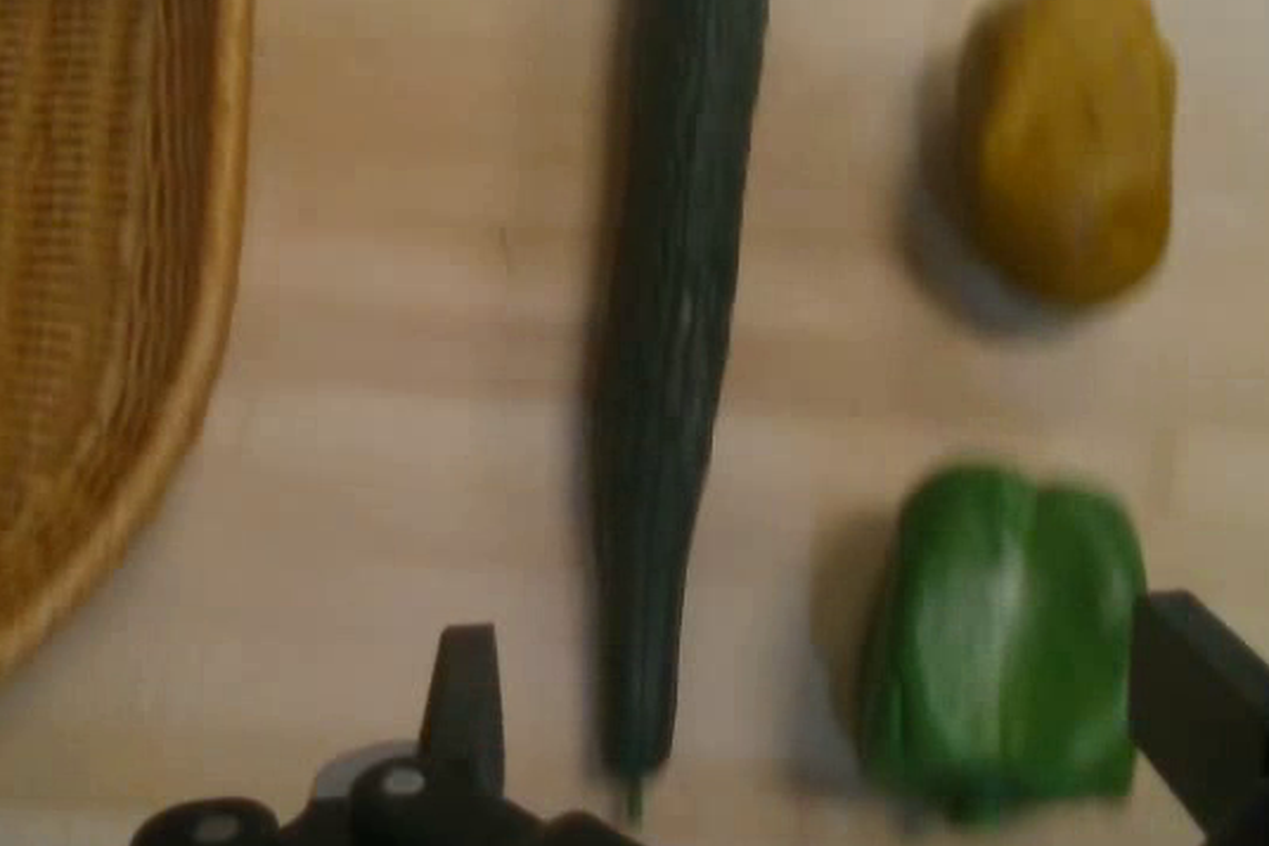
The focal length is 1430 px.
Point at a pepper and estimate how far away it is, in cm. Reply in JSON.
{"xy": [1005, 643], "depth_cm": 35.9}
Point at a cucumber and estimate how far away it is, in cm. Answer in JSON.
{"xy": [680, 299], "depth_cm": 39.5}
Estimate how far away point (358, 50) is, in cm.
44.1
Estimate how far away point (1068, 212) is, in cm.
38.1
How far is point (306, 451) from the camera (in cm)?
41.3
